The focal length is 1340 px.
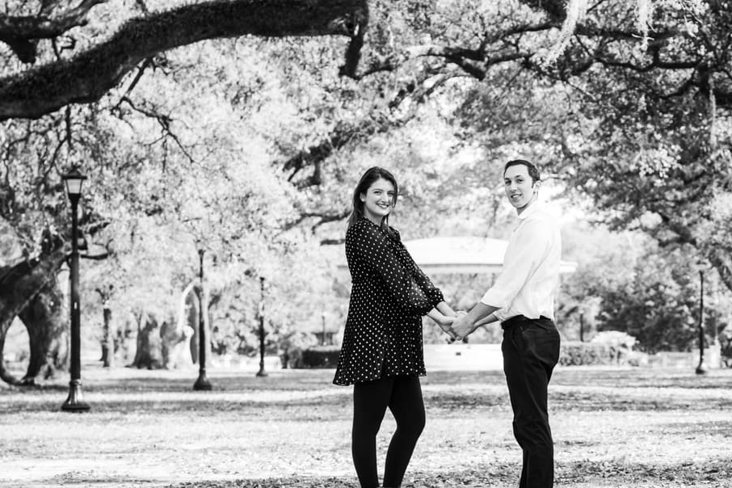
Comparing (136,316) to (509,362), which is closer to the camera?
(509,362)

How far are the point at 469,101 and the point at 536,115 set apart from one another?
74.2 inches

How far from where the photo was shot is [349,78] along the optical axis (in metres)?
20.4

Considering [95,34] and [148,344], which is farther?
[148,344]

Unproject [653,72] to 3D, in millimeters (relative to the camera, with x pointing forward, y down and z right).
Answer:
(17189, -2225, 3716)

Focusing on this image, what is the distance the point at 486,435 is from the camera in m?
14.5

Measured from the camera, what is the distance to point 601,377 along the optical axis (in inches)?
1381

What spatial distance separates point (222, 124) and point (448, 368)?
926 inches

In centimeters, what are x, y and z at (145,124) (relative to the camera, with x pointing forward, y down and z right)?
(2183, -191, -354)

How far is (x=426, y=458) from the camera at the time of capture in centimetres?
1184

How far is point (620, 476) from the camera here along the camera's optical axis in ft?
33.3

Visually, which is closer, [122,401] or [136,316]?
[122,401]

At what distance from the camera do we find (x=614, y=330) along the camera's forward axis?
64335mm

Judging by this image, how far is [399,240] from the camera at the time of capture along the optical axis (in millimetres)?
7488

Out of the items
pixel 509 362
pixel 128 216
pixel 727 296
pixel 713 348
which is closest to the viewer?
pixel 509 362

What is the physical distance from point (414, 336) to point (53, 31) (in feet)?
31.5

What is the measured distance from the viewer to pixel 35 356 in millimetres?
34521

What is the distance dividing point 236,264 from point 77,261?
7.13m

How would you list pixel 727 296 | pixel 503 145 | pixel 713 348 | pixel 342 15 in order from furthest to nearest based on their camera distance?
pixel 727 296 → pixel 713 348 → pixel 503 145 → pixel 342 15

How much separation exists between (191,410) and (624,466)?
39.4ft

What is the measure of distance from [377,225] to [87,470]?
210 inches

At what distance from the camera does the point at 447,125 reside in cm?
2577

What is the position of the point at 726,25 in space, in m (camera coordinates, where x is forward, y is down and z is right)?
(14.78, -2.44, 4.03)
